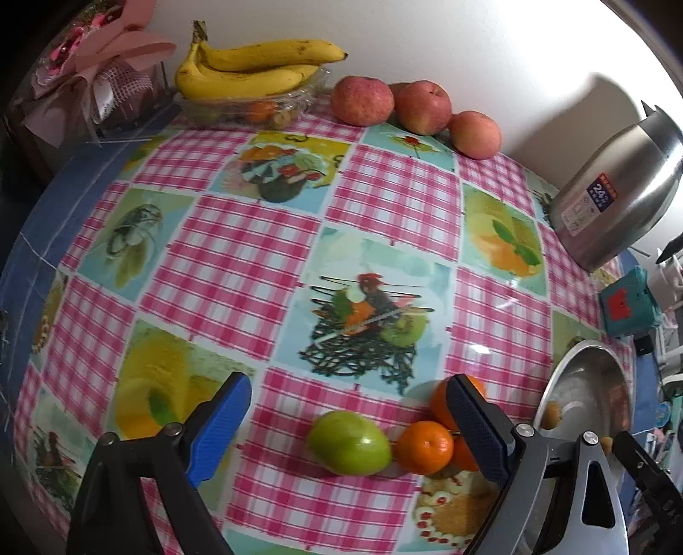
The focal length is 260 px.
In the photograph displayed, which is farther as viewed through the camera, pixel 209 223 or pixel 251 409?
pixel 209 223

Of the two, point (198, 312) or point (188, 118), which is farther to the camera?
point (188, 118)

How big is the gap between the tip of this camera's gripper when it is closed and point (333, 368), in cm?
4.7

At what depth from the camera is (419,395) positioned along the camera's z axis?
0.175 metres

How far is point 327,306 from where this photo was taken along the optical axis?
7.51 inches

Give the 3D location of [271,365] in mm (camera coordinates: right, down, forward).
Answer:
(-51, 44, 171)

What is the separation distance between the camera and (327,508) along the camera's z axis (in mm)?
138

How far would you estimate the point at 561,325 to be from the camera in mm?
213

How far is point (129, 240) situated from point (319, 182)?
200 mm

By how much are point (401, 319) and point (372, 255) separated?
0.057m

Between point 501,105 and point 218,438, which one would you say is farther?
point 501,105

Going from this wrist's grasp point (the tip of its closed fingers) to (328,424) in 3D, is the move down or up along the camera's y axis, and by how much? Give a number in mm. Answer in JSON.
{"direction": "down", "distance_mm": 33}

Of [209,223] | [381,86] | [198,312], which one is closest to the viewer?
[198,312]

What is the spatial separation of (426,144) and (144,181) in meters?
0.352

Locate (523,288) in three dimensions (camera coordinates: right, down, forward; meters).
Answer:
(0.178, -0.013, 0.221)

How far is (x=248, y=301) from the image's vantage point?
184 mm

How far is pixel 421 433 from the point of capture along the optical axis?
14.2cm

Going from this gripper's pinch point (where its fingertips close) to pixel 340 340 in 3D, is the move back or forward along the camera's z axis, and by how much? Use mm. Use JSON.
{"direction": "forward", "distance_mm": 53}

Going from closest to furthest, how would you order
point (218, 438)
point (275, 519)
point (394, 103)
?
point (218, 438) < point (275, 519) < point (394, 103)

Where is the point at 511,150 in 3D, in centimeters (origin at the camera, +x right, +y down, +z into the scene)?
(26.3, -24.1, 30.7)

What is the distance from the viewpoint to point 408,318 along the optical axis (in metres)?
0.194

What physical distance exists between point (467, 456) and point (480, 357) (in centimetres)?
8.2

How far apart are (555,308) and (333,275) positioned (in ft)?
0.785

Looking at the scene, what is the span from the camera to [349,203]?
226mm

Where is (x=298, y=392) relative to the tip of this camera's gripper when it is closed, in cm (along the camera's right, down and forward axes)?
(-3.2, 2.6, 3.6)

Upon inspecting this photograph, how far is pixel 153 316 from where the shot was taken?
0.550 feet

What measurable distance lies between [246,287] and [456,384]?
0.157 metres
